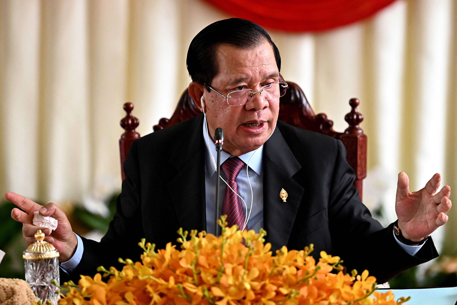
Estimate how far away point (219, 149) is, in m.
4.355
